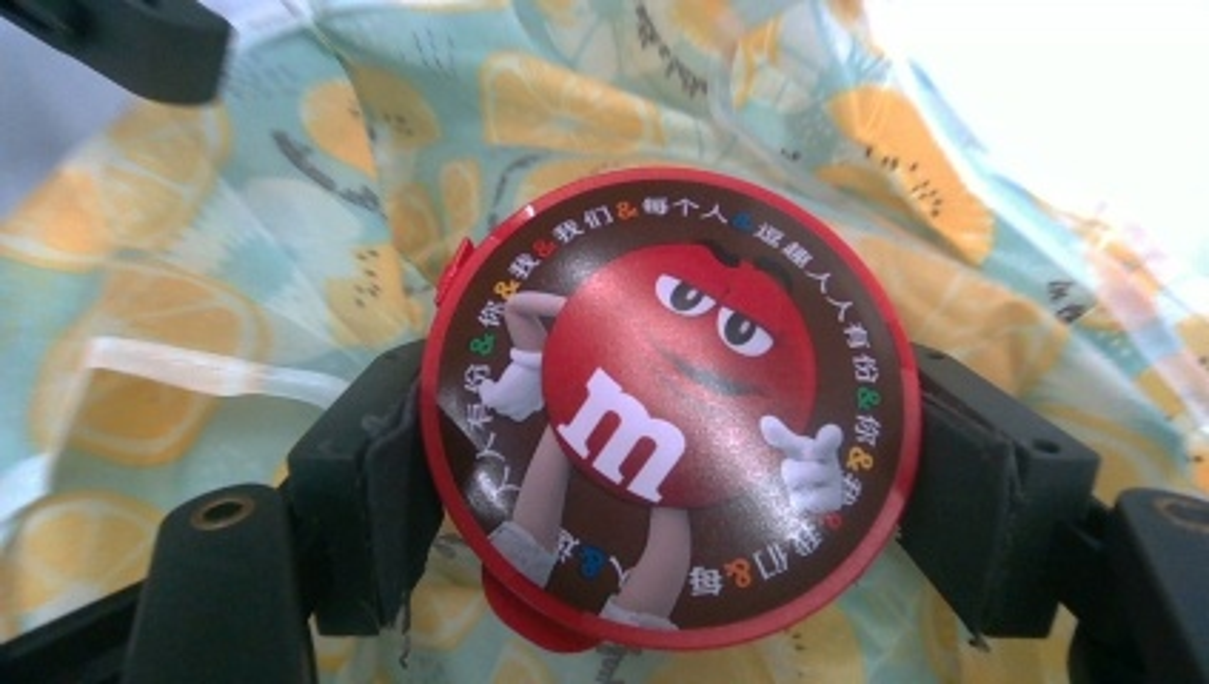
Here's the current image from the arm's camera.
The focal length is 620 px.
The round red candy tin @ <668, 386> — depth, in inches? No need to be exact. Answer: Approx. 3 inches.
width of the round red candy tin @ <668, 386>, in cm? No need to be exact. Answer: Approx. 6 centimeters.
